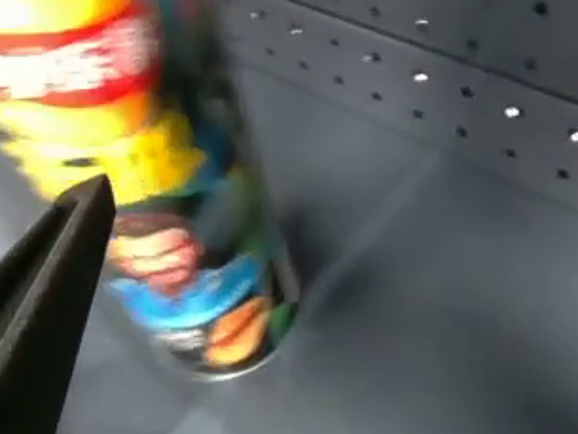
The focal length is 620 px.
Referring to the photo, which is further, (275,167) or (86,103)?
(275,167)

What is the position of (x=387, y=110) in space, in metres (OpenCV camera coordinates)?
(0.051, -0.055, 0.318)

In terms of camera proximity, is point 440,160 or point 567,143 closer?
point 567,143

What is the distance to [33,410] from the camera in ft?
0.286

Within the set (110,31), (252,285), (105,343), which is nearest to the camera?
(110,31)

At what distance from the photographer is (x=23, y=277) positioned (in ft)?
0.312

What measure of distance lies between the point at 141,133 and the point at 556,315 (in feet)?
0.617

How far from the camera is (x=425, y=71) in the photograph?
0.924 feet

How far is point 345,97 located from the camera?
333mm

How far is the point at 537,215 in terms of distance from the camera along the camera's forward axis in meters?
0.281

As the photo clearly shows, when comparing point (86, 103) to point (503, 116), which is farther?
point (503, 116)

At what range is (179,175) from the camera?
0.171 metres

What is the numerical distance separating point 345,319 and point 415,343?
32 mm

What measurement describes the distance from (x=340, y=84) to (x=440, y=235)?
102 mm

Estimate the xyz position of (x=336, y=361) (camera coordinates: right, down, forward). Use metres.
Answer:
(0.020, 0.060, 0.259)

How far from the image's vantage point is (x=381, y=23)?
282mm

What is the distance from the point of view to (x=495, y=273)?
0.884ft

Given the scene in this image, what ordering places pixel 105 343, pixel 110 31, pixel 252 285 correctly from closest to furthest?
pixel 110 31 → pixel 252 285 → pixel 105 343

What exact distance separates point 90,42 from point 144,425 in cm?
17.2

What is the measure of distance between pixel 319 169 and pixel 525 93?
10.9 cm

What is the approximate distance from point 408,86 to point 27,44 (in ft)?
0.656

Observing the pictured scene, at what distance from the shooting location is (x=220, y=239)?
0.197 meters

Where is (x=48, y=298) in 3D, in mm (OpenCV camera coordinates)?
(-35, 12, 92)
